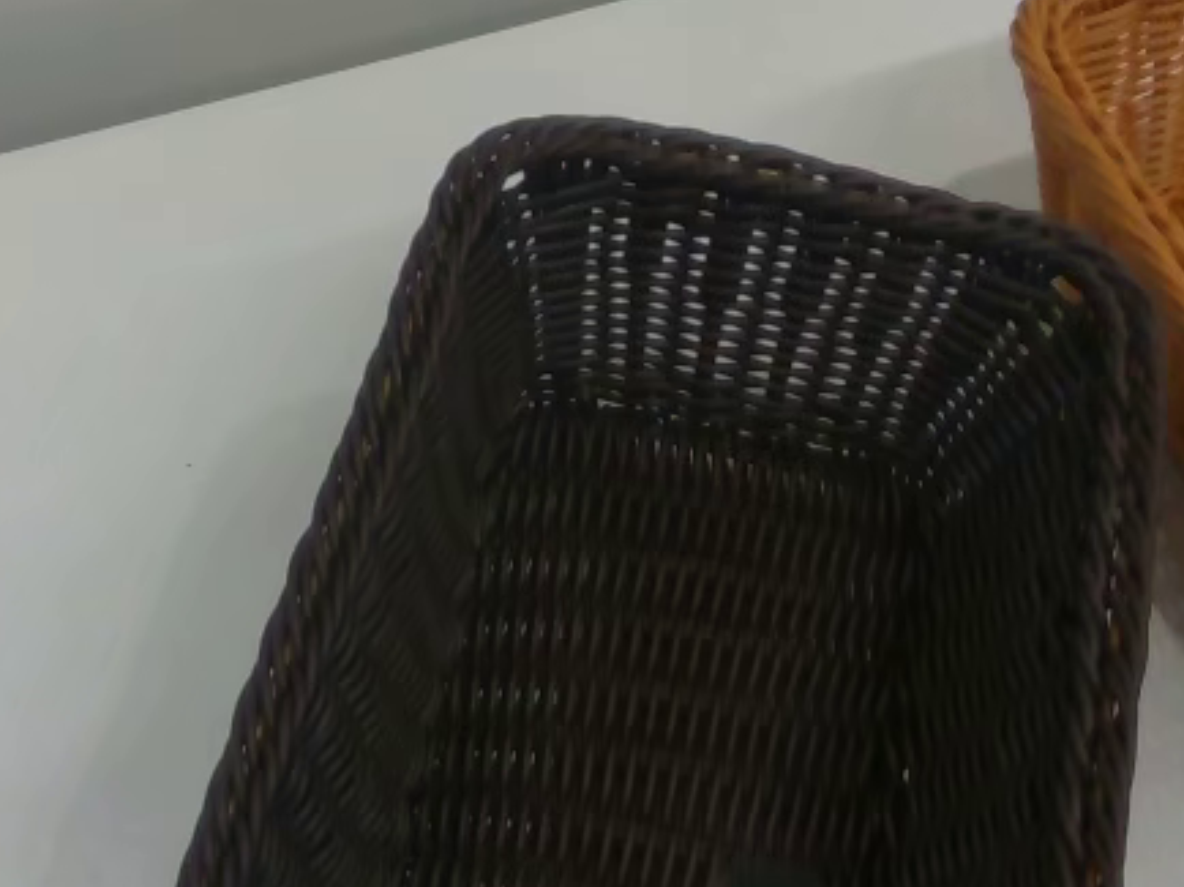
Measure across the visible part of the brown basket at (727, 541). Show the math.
Actual size ≈ 20.3 cm
Edge pixels: (266, 635), (1127, 779)
Apparent size = √((1127 − 266)² + (779 − 635)²) = 873 px
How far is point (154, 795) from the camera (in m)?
0.49
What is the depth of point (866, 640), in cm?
50.3
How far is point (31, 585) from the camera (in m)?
0.53
